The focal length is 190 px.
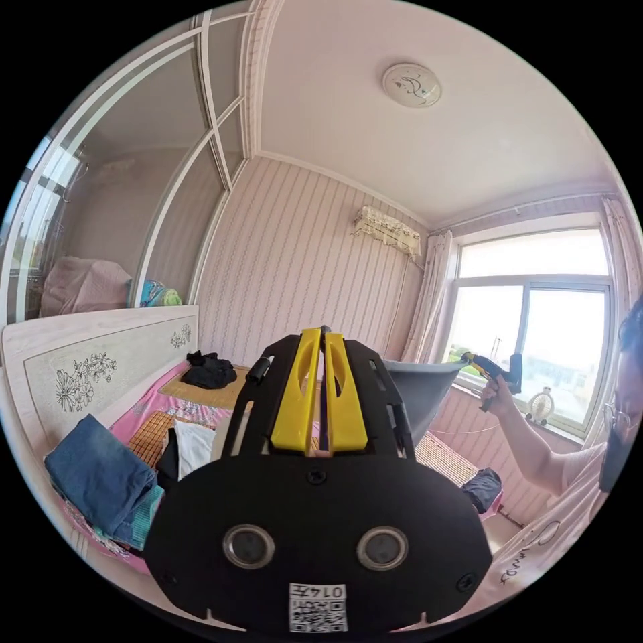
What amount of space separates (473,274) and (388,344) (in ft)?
5.131

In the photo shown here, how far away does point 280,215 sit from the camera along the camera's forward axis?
5.900ft

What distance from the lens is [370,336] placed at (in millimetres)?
2270

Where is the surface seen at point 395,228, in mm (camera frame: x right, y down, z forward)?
(825, -1123, 1897)

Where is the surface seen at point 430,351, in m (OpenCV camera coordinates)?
(1.423, 0.322, 2.263)

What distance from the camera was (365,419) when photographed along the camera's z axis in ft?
0.220

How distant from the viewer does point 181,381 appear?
115.9cm

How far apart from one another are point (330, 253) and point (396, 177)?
45.65 inches

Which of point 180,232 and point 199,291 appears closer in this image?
point 180,232

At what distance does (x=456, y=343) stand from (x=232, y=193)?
333.7cm

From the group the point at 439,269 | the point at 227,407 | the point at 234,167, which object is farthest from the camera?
the point at 439,269

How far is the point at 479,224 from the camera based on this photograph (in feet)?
5.382

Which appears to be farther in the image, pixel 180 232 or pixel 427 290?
pixel 427 290

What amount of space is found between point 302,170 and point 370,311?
1885mm

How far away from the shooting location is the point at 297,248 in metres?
1.898

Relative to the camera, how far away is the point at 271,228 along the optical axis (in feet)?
5.922

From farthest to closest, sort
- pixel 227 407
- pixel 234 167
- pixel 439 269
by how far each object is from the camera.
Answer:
pixel 439 269, pixel 234 167, pixel 227 407

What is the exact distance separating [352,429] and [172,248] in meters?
1.779

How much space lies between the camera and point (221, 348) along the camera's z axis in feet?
6.200

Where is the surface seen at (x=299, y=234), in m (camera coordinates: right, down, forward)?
(-0.255, -0.989, 1.876)

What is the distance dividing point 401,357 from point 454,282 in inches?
52.38

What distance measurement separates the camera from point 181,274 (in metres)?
1.420
